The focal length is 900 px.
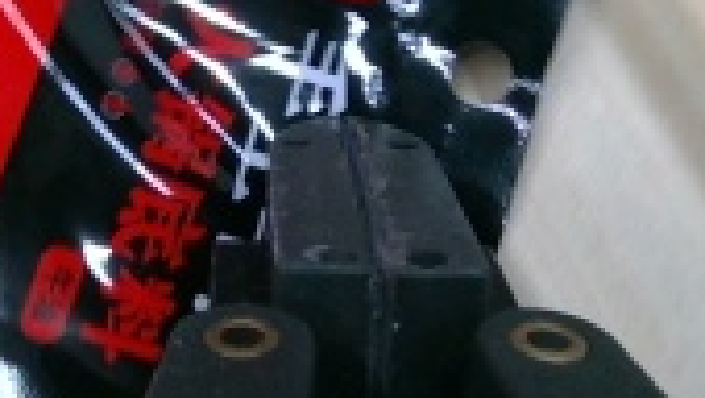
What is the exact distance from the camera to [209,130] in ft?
0.34

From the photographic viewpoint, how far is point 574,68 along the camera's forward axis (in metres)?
0.12

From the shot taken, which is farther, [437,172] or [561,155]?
[561,155]

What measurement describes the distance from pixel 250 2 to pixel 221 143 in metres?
0.02

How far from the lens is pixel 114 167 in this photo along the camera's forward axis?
10.6cm

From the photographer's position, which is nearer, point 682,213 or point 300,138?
point 300,138

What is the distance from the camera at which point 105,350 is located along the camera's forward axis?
100mm

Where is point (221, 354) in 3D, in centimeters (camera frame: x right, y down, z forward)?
(-1.0, 1.2, 6.9)

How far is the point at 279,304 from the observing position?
0.250 feet

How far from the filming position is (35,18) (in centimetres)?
10.7

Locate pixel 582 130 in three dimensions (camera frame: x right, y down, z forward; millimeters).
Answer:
(29, -9, 119)

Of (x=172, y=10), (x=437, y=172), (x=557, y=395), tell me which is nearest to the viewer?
(x=557, y=395)

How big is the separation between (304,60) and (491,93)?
0.03 meters

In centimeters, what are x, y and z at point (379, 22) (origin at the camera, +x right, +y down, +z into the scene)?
(0.3, -2.2, 11.3)

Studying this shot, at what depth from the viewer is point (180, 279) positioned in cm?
9.1

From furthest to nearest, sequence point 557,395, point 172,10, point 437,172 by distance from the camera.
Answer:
point 172,10 → point 437,172 → point 557,395

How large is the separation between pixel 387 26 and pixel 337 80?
16 mm

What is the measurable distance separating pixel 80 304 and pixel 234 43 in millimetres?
37

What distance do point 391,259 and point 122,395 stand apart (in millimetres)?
36

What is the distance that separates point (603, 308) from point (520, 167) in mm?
19

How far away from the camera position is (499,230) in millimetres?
114

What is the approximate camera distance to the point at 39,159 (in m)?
0.10
